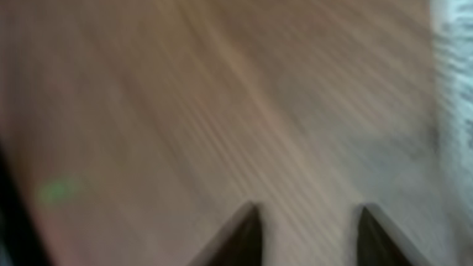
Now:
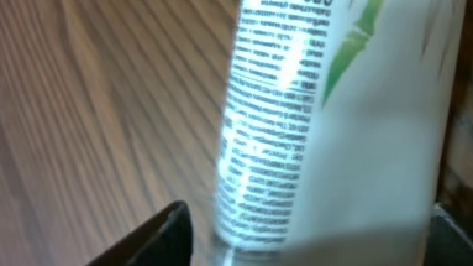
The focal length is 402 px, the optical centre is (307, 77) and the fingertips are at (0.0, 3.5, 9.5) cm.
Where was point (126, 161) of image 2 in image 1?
[308, 160]
